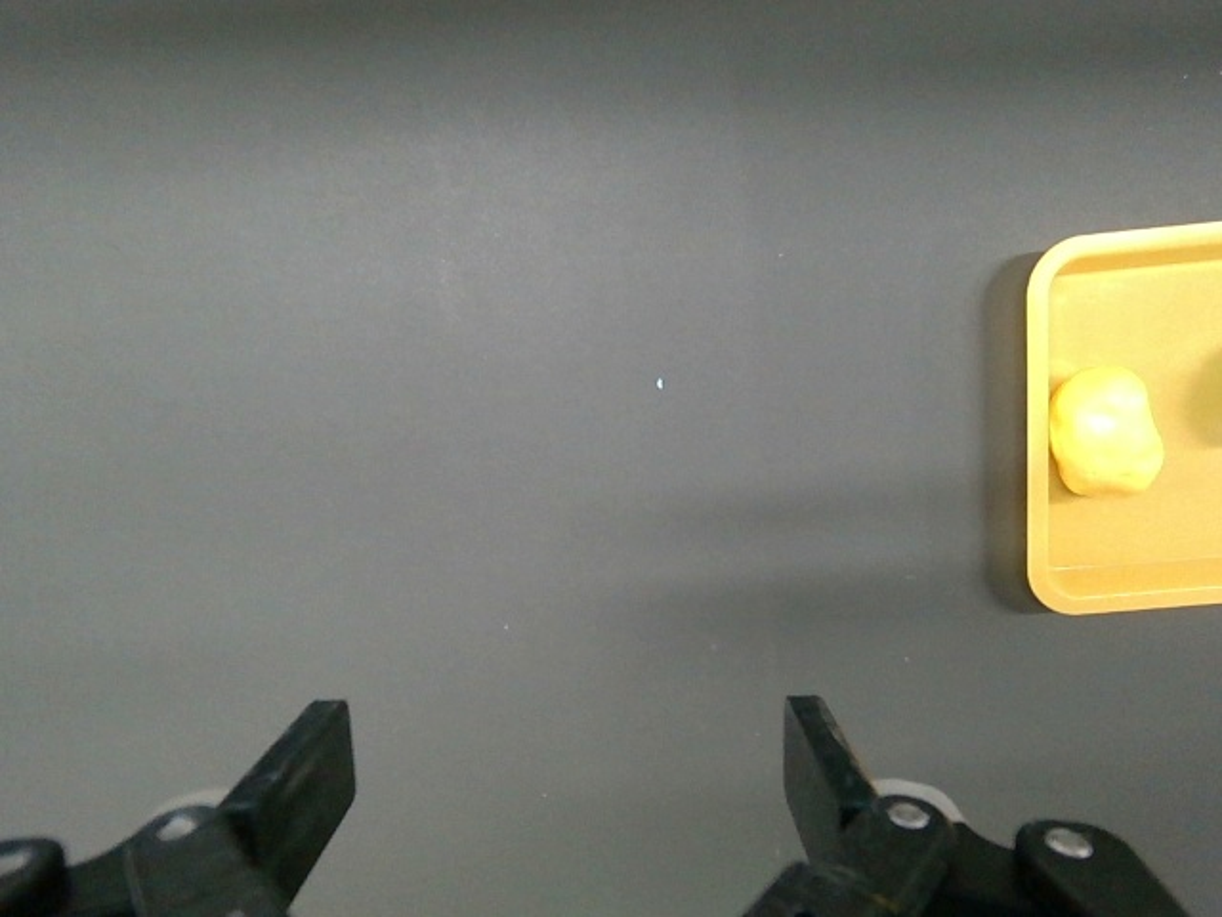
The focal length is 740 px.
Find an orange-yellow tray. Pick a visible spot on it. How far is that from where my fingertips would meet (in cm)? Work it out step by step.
Where the fingertips would meet: pixel (570, 746), depth ≈ 16.4 cm
Orange-yellow tray: pixel (1131, 297), depth ≈ 51.4 cm
Forward = object depth − fingertip depth = 51.4 − 16.4 = 35.0 cm
Right of the fingertips ≈ 37.1 cm
Down from the fingertips ≈ -18.1 cm
Straight-line distance = √(forward² + right² + down²) = √(35.0² + 37.1² + (-18.1)²) = 54.1 cm
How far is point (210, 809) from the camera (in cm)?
11.0
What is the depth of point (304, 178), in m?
0.519
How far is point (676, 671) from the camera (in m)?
0.578
